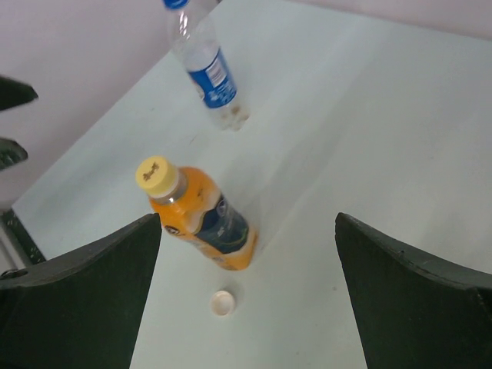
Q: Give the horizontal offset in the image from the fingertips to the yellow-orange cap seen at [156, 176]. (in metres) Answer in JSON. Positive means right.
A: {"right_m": -0.070}
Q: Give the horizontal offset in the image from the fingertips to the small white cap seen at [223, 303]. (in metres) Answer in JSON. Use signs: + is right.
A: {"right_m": -0.032}
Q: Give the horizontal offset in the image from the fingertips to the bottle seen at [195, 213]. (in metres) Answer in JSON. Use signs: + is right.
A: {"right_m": -0.045}
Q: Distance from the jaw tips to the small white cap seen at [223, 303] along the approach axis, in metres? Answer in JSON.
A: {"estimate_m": 0.044}
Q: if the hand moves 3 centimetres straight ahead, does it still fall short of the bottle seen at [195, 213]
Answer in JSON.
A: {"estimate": true}
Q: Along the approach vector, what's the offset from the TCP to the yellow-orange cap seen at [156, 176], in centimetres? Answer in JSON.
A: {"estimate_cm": 6.9}
